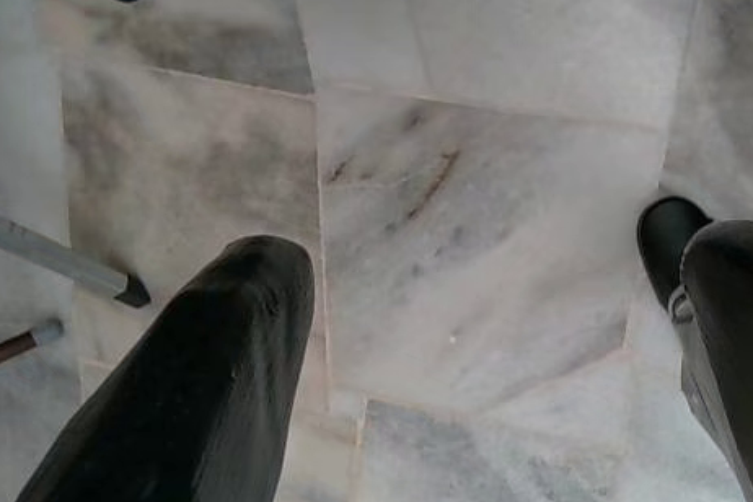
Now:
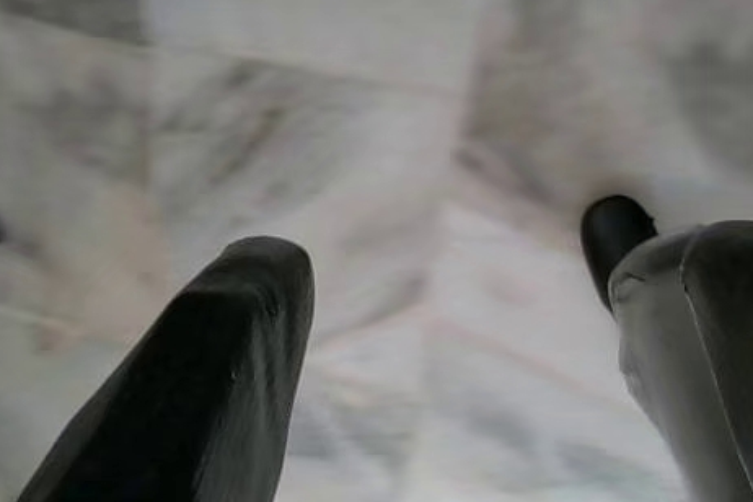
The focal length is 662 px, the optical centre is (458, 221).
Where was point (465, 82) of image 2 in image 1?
[667, 114]
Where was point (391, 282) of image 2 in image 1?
[590, 326]
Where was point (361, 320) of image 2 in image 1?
[555, 368]
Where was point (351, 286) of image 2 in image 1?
[544, 332]
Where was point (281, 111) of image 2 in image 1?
[460, 154]
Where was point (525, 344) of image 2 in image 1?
hidden
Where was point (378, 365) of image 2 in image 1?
[576, 416]
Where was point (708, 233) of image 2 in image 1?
on the gripper
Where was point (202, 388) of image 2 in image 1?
on the gripper
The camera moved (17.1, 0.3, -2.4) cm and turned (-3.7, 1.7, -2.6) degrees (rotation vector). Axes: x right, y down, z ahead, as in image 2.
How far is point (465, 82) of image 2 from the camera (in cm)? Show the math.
Match in image 1: (667, 114)
Lens distortion: small
With the camera's turn undone = (667, 114) rotated by (3.7, -1.7, 2.6) degrees = (654, 80)
Disparity in x = 654 - 465 = 189 px
Pixels from centre = 654 - 458 = 196 px
Depth = (focal length * move right - pixels from centre * move ahead) / disparity = (662 * 17.1 - 196 * (-2.4)) / 189 = (11320.2 - (-470.4)) / 189 = 11790.6 / 189 = 62.4 cm
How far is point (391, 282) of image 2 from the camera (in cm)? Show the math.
Match in image 1: (590, 326)
Lens distortion: small
With the camera's turn undone = (590, 326) rotated by (3.7, -1.7, 2.6) degrees = (565, 287)
Disparity in x = 565 - 391 = 174 px
Pixels from centre = 565 - 458 = 107 px
Depth = (focal length * move right - pixels from centre * move ahead) / disparity = (662 * 17.1 - 107 * (-2.4)) / 174 = (11320.2 - (-256.8)) / 174 = 11577 / 174 = 66.5 cm
